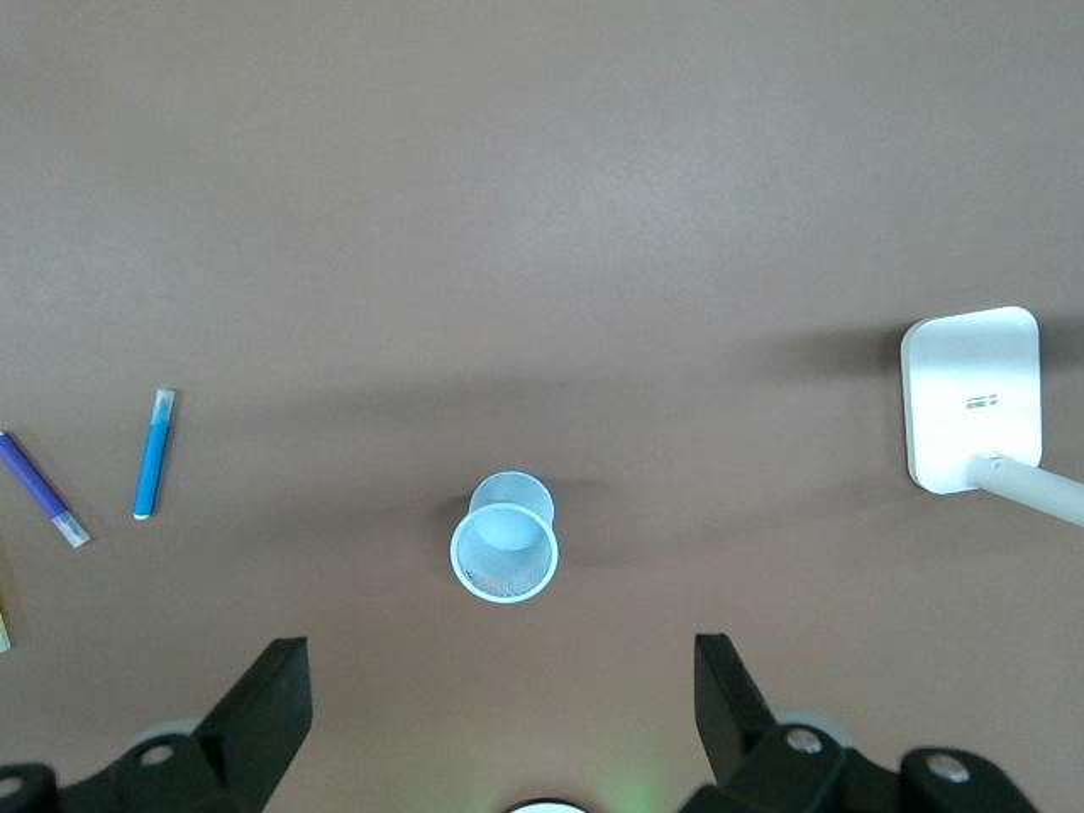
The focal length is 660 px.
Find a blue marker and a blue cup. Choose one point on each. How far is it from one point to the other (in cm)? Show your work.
Blue marker: at (153, 454), depth ≈ 62.1 cm
Blue cup: at (505, 541), depth ≈ 63.7 cm
Difference in the image plane ≈ 34.6 cm
Depth difference = 63.7 − 62.1 = 1.6 cm
Straight-line distance = √(difference in the image plane² + depth difference²) = √(34.6² + 1.6²) = 34.6 cm
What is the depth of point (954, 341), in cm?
59.4
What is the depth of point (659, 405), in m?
0.623
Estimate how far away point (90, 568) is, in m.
0.660
